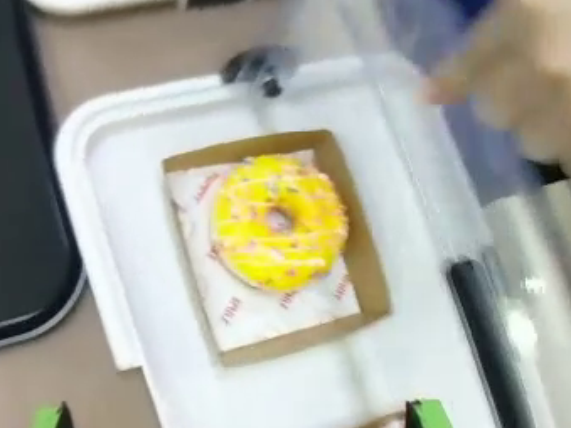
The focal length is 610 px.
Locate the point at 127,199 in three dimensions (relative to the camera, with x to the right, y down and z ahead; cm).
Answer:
(-10.9, -1.0, 40.8)

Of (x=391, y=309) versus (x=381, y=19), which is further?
(x=391, y=309)

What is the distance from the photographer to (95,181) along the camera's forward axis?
1.322ft

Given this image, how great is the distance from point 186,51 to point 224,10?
5.4 centimetres

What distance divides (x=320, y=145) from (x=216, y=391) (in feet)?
0.631

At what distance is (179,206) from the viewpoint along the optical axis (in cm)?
41.8

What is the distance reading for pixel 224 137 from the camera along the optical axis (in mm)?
447

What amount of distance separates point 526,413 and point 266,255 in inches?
7.93

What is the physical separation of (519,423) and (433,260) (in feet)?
0.800

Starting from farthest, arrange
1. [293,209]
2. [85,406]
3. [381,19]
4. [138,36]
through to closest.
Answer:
[138,36] → [293,209] → [85,406] → [381,19]

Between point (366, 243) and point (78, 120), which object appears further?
point (366, 243)

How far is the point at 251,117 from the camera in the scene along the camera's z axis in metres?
0.458

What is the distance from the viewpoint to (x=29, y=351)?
0.366 meters

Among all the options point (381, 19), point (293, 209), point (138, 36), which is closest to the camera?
point (381, 19)

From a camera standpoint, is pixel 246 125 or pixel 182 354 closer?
pixel 182 354

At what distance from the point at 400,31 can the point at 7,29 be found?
0.973 feet

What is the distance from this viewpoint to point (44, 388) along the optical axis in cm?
36.2

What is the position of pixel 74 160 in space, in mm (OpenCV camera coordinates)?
(-139, -35, 386)

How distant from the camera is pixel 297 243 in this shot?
1.322 ft

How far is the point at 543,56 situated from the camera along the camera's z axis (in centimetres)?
21.1

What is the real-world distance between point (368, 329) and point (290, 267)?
0.089 meters

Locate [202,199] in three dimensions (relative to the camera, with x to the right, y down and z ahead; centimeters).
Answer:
(-5.8, -1.0, 42.5)

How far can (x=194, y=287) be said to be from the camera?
0.407 meters
